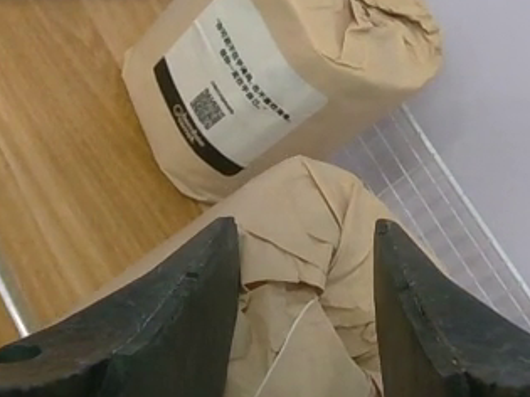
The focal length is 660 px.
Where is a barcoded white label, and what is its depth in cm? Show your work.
Location: (234, 96)
Opposite edges: (188, 28), (274, 143)
Size in the image = sqrt((274 - 188)**2 + (143 - 28)**2) = 144 px
Real size ~ 5.9 cm
Depth = focal length * real size / size in the image = 660 * 5.9 / 144 = 27.0 cm
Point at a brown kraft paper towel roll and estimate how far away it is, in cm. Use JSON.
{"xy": [302, 34], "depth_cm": 24.3}
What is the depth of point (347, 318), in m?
0.147
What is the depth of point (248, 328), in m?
0.139
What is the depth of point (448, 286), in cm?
10.1
